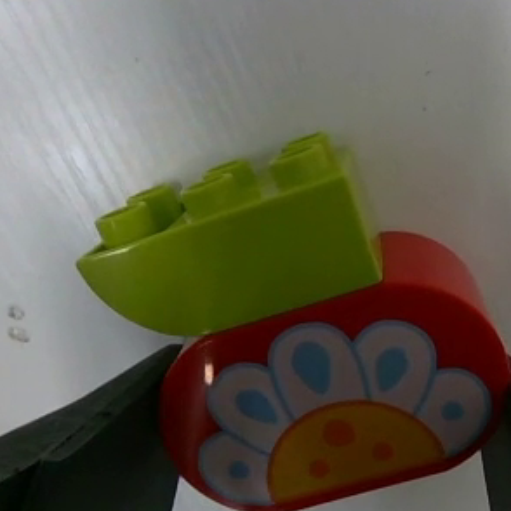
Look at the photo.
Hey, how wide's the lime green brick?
2.4 cm.
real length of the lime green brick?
4.6 cm.
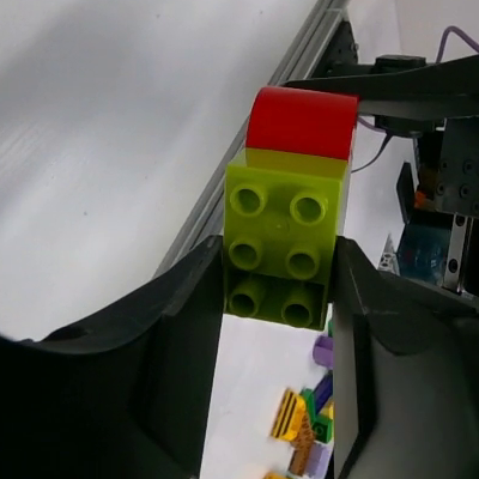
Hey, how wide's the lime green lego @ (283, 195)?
3.2 cm.
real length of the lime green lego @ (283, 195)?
5.0 cm.
